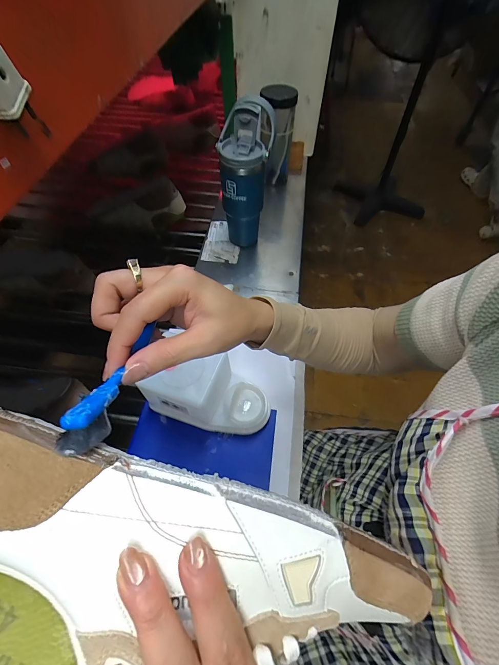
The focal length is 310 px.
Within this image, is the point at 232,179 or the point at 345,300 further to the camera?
the point at 345,300

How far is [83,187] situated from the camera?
0.986 m

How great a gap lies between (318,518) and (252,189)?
60.4 centimetres

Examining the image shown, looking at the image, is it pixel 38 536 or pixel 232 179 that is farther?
pixel 232 179

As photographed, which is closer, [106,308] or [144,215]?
[106,308]

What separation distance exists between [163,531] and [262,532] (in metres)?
0.046

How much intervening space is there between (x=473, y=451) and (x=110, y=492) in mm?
226

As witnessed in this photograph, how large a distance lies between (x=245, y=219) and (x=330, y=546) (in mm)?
633

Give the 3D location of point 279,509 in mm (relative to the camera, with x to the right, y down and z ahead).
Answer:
(15, 88, 151)

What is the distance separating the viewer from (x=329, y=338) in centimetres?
33.2

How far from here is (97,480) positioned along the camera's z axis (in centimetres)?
14.6

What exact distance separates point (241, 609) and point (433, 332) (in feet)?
0.849

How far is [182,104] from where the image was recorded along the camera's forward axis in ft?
4.162

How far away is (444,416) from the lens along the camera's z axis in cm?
23.1

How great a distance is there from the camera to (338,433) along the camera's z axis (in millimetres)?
531

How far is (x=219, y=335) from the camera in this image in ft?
0.715

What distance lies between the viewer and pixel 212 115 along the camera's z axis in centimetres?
102.2

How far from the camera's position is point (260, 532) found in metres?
0.145

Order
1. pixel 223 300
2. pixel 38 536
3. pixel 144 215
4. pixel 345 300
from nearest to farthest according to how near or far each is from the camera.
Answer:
pixel 38 536
pixel 223 300
pixel 144 215
pixel 345 300

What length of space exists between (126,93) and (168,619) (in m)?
1.777

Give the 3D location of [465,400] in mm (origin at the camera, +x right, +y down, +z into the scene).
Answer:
(159, 50, 225)

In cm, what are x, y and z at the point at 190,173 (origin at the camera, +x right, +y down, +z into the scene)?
(-20.3, -55.0, 105.9)

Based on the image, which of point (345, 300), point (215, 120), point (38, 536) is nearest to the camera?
point (38, 536)
